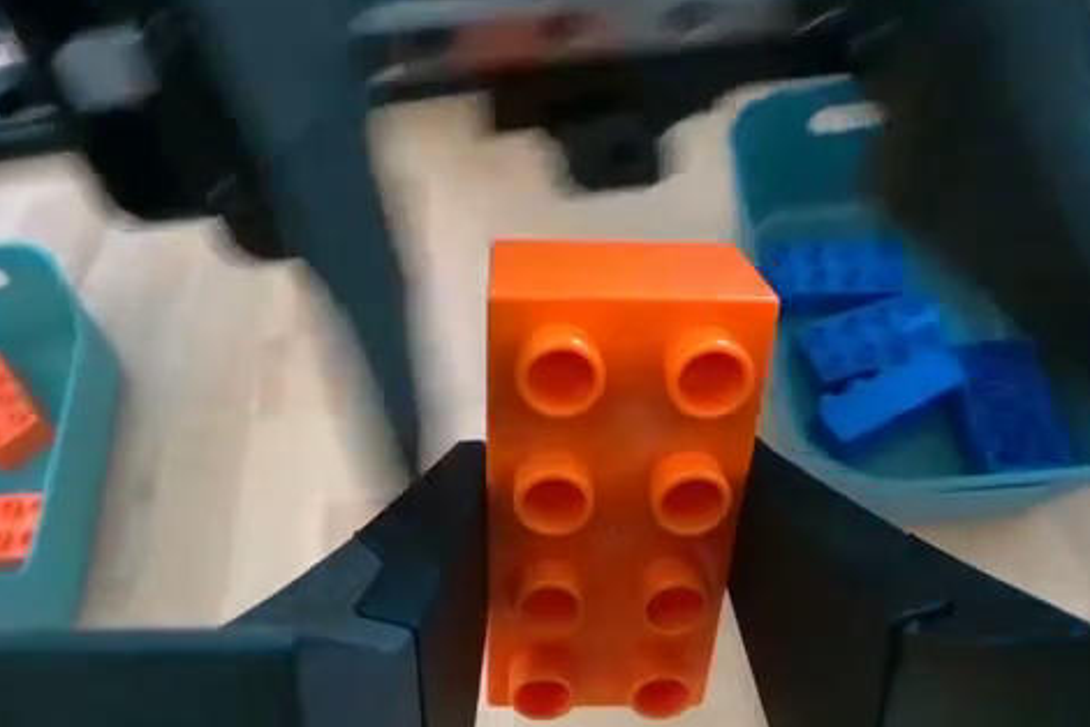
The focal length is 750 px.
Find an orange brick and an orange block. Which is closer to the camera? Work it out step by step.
Orange brick: pixel (5, 429), depth ≈ 38.1 cm
Orange block: pixel (632, 325), depth ≈ 8.0 cm
Depths: 8.0 < 38.1
Answer: orange block
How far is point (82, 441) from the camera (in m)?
0.349
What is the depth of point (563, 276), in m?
0.083
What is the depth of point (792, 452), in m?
0.338
